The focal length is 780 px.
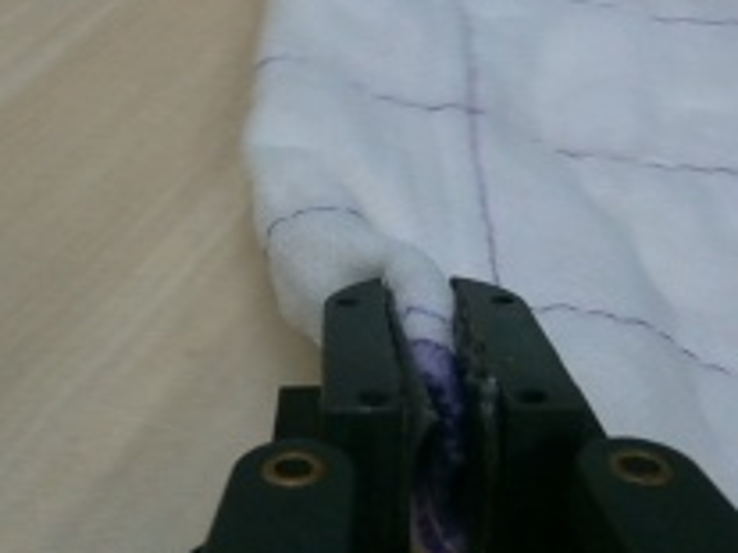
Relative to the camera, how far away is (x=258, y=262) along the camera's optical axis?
0.451 feet

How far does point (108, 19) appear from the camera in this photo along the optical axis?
165 mm

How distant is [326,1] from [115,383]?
0.301 ft

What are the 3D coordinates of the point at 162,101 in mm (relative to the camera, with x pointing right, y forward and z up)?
(-42, 156, 35)

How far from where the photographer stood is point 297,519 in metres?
0.06

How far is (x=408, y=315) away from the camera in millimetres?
99

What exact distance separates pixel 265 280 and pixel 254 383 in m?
0.02

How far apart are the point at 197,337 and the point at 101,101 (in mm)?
56

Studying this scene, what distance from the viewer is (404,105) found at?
0.15 meters

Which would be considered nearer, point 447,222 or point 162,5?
point 447,222

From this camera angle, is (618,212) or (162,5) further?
(162,5)

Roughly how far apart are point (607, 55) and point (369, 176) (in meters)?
0.07

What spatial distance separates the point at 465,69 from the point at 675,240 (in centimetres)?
5.6

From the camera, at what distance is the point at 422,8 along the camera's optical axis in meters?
0.17

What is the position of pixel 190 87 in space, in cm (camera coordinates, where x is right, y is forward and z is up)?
(-3.7, 15.9, 3.9)

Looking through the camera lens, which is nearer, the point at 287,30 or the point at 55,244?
the point at 55,244

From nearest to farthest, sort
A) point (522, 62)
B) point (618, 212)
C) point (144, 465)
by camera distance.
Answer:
point (144, 465), point (618, 212), point (522, 62)

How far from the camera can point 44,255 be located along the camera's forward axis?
0.440ft

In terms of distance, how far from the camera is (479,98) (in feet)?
0.52

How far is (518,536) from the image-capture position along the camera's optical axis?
7.7cm

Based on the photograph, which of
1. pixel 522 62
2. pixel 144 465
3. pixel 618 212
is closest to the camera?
pixel 144 465

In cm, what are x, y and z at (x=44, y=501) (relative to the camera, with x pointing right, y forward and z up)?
(-4.8, 11.3, -3.3)
